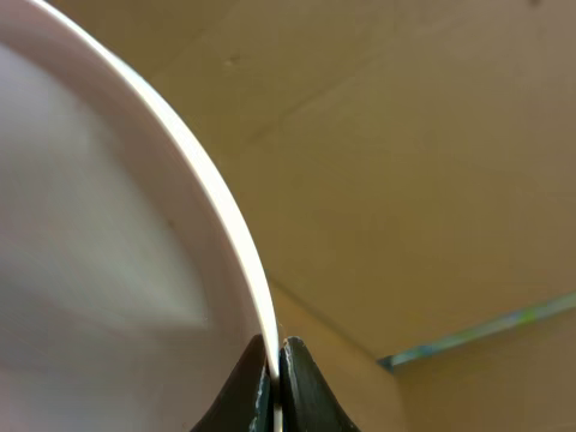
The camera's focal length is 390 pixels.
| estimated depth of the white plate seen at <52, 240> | 12.0cm |
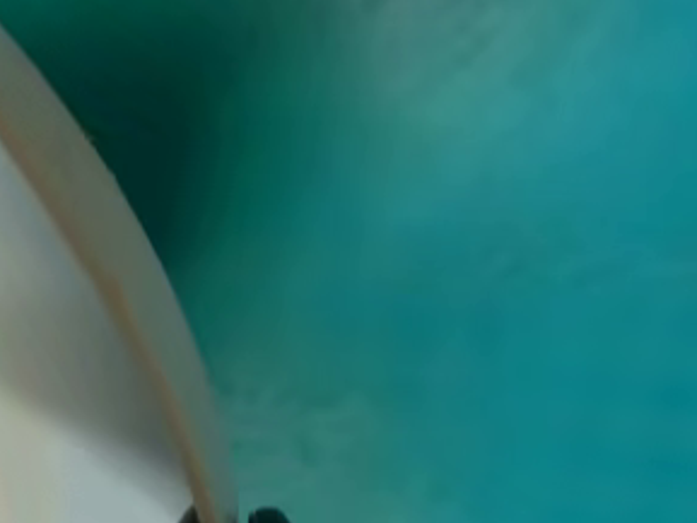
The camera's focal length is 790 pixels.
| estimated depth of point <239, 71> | 15.2cm |
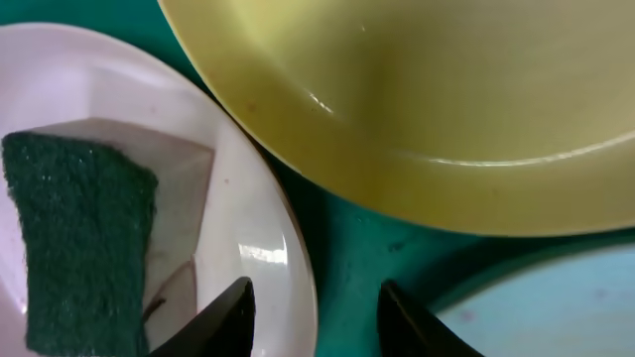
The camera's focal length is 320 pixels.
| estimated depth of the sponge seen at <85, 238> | 11.0cm |
